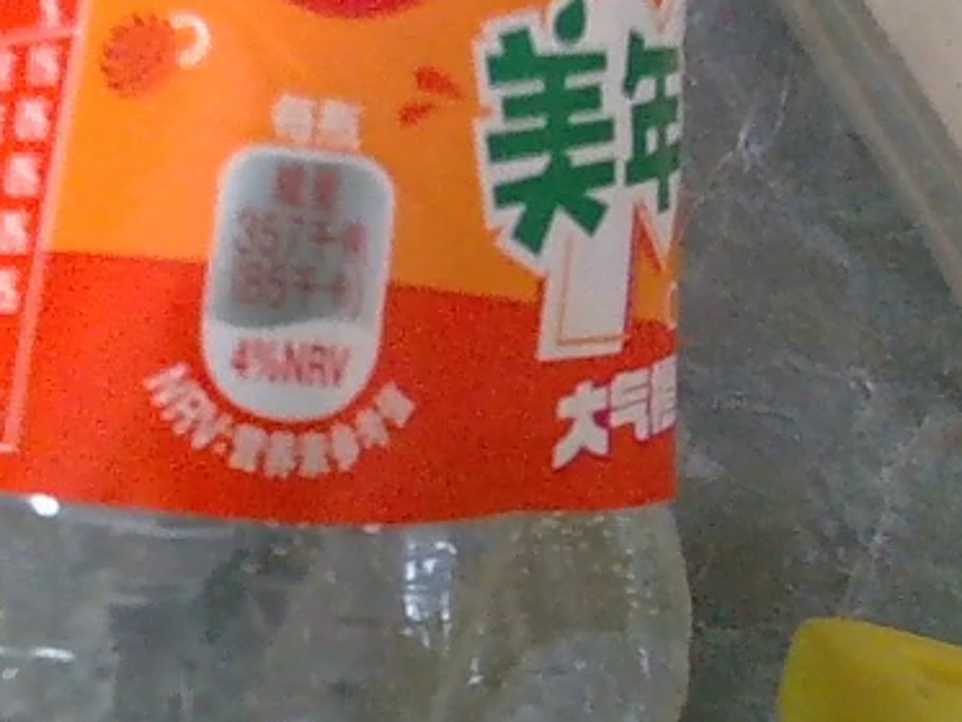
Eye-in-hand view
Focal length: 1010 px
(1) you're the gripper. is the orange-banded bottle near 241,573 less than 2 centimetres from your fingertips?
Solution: no
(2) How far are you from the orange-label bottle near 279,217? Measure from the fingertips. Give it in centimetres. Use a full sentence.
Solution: The straight-line distance between the gripper tips and the orange-label bottle near 279,217 is 5.8 centimetres.
